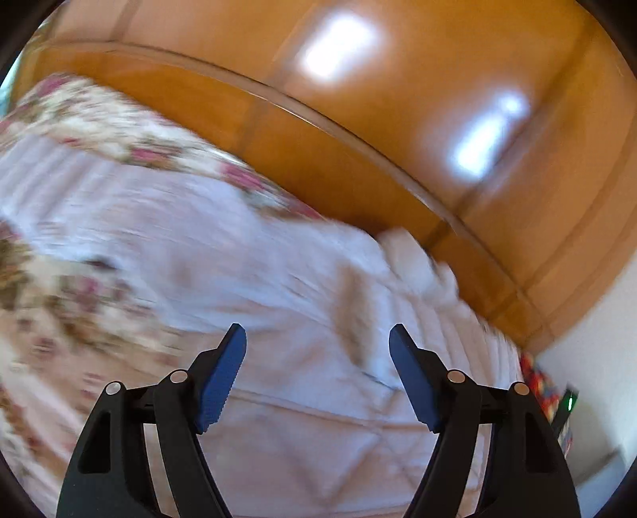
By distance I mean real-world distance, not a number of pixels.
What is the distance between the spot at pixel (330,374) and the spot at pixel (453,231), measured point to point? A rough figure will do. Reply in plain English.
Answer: About 40 cm, straight-line.
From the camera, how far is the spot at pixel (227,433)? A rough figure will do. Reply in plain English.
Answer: I'd say 11 cm.
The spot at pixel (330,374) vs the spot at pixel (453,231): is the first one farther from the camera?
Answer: no
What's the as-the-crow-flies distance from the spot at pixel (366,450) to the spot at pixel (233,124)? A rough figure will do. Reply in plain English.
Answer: 46 cm or so.
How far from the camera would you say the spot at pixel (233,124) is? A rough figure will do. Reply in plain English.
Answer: Roughly 34 cm from the viewpoint.
